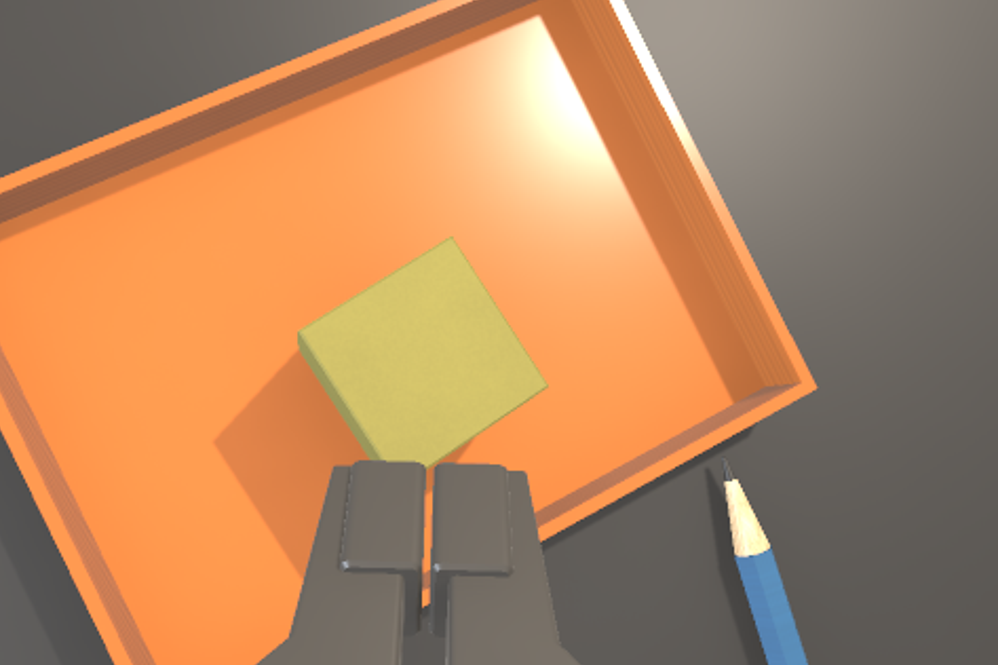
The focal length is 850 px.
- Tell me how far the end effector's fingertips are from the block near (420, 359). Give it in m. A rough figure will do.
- Approximately 0.07 metres.
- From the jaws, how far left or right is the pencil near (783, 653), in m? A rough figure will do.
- Approximately 0.08 metres to the right.
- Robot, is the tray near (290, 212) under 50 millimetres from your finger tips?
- Nope
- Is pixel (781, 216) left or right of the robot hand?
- Right, no doubt.
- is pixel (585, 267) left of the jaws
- Nope
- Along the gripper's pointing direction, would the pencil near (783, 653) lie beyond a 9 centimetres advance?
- Nope
